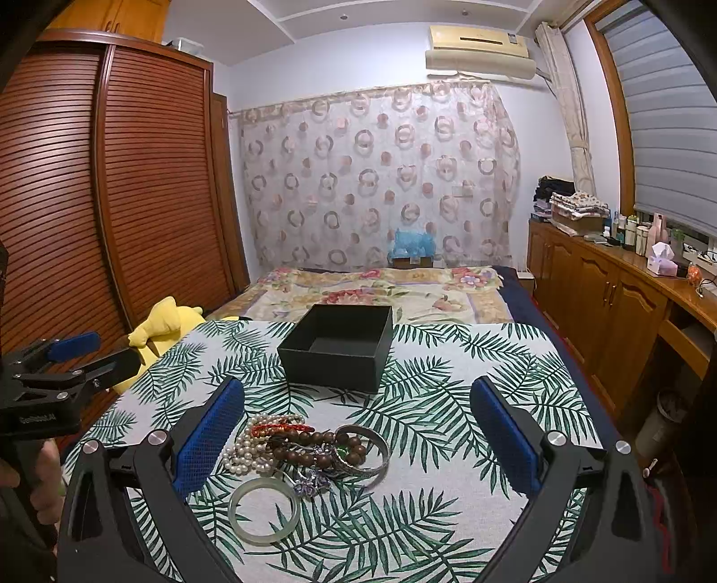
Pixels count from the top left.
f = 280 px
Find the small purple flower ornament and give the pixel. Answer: column 312, row 485
